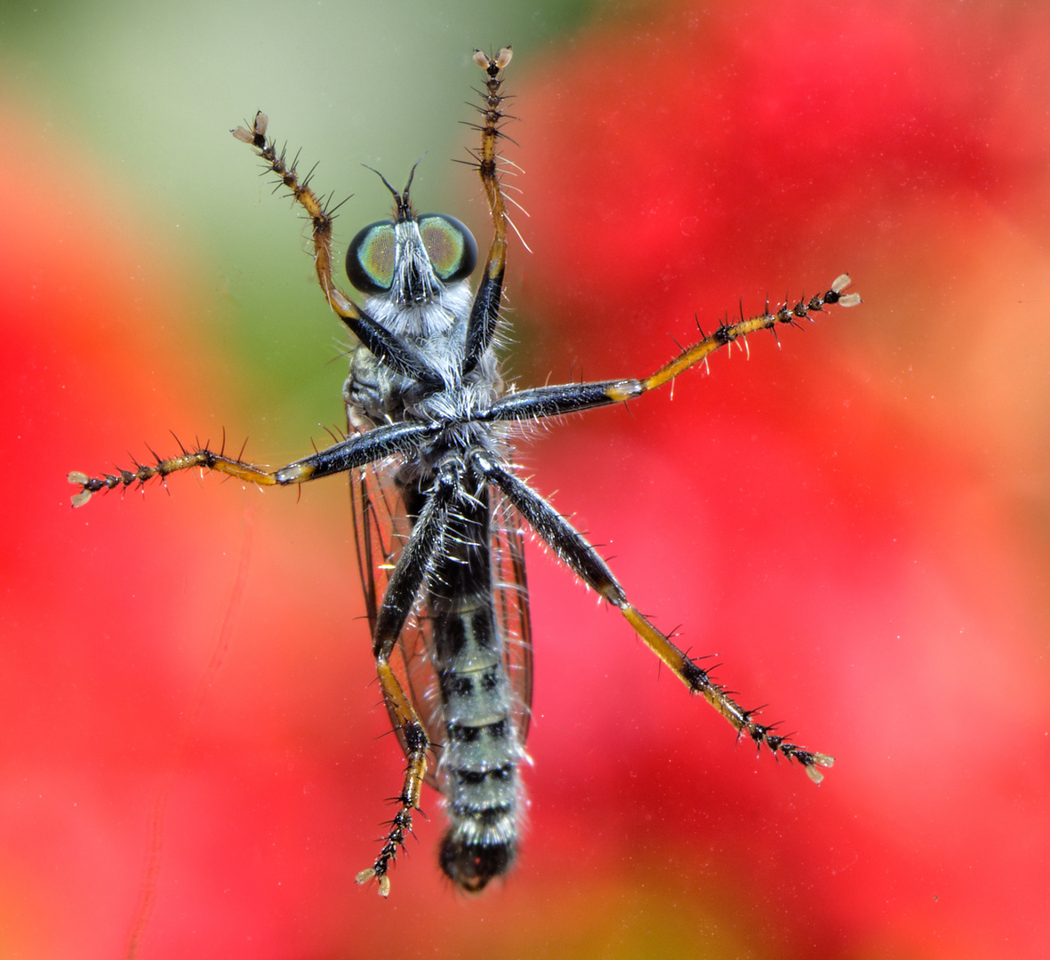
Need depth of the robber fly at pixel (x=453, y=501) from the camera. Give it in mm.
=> 31 mm
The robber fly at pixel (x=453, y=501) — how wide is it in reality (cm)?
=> 1.8 cm
